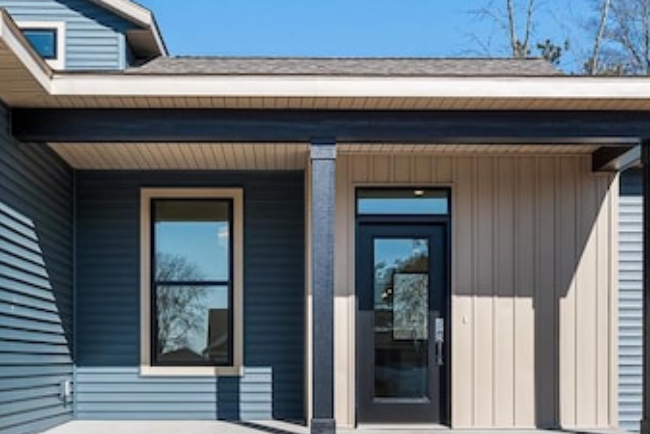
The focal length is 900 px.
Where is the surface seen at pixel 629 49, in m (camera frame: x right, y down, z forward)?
(7.39, -4.07, 22.16)

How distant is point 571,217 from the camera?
791cm

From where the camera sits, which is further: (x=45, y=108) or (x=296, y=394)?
(x=296, y=394)

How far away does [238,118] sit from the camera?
6.61 meters

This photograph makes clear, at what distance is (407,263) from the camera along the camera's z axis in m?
7.87

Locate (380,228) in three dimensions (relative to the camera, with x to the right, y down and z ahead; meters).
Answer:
(0.48, 0.10, 7.85)

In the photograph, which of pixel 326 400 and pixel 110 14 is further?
pixel 110 14

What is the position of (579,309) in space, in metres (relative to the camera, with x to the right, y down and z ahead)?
(2.18, 0.80, 7.81)

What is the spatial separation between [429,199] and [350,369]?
1618 millimetres

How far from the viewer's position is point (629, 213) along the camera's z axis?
26.1 feet

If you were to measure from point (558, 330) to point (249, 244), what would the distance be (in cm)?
282

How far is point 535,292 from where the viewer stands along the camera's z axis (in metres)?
7.85

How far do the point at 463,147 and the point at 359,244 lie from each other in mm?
1215

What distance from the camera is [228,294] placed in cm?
822

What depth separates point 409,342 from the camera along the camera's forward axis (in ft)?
25.6

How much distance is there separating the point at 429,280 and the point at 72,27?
4333 mm

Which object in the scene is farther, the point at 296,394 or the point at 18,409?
the point at 296,394

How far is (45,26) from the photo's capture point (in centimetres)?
897

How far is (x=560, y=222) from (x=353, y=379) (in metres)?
2.24

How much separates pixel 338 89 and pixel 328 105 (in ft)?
1.08

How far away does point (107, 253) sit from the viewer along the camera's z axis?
8.16m
